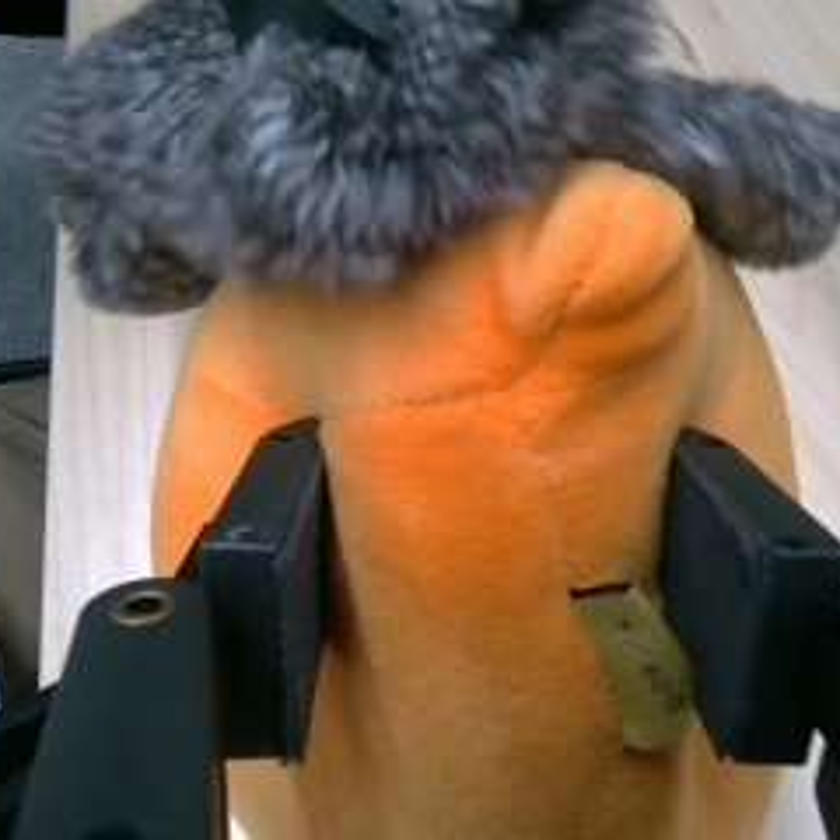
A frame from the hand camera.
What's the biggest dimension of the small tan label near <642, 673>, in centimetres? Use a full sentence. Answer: The physical length of the small tan label near <642, 673> comes to roughly 1.9 centimetres.
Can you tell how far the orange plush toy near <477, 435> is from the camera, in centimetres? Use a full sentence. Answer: From the viewpoint of this photo, the orange plush toy near <477, 435> is 9.4 centimetres away.
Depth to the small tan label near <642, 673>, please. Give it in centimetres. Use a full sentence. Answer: The small tan label near <642, 673> appears at a camera distance of 8.3 centimetres.
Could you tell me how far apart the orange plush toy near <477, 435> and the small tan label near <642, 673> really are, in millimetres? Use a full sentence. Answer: The distance from the orange plush toy near <477, 435> to the small tan label near <642, 673> is 33 millimetres.
